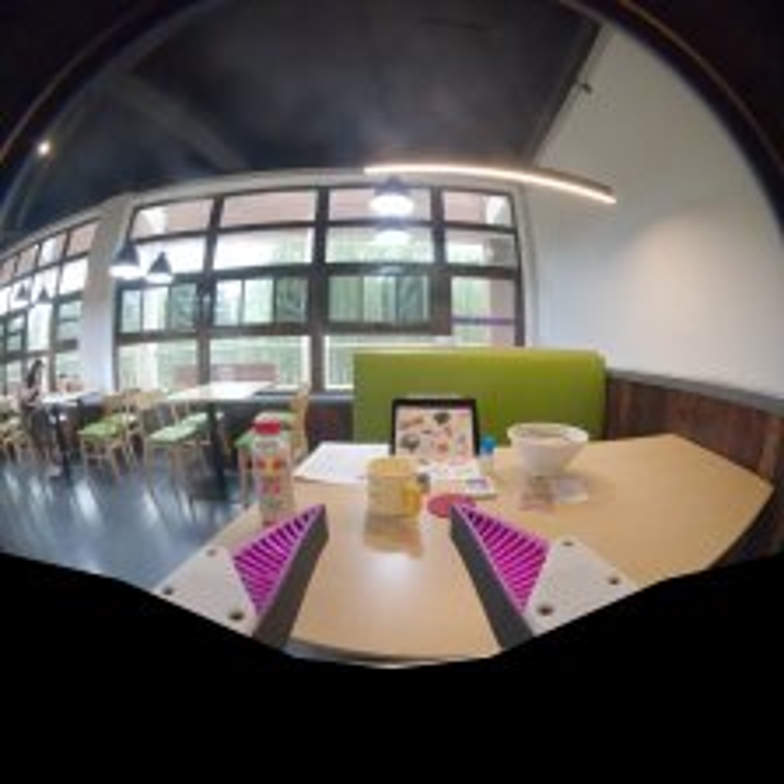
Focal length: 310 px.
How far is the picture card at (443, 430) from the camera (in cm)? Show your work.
True size: about 22.7 cm
Endpoints: (393, 430), (477, 430)
Apparent size = 477 - 393 = 84 px
Depth = focal length * true size / apparent size = 310 * 22.7 / 84 = 83.8 cm
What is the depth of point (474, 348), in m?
1.34
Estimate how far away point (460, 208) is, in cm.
291.9
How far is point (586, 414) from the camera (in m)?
1.28
